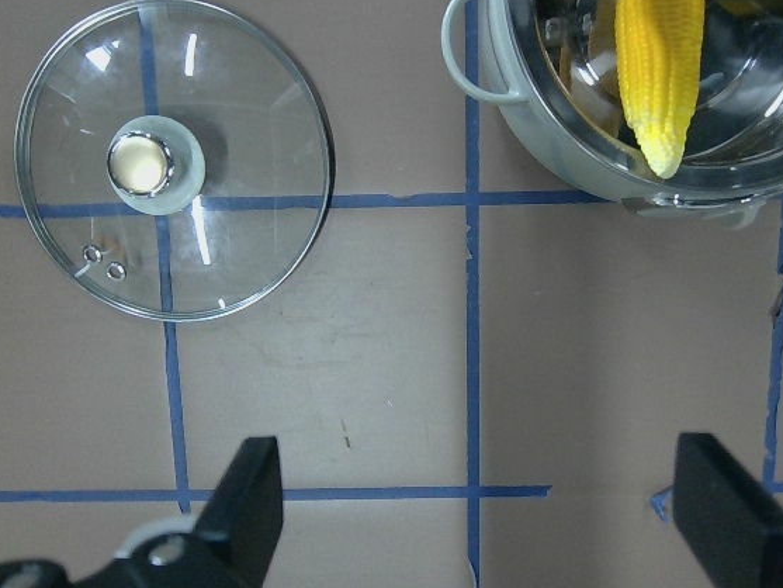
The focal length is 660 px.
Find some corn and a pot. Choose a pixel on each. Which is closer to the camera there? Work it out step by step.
Corn: at (659, 20), depth ≈ 33.3 cm
Pot: at (759, 139), depth ≈ 41.2 cm
Comparison: 33.3 < 41.2
Answer: corn
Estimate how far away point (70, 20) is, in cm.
48.6
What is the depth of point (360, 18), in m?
0.483
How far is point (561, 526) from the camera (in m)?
0.545
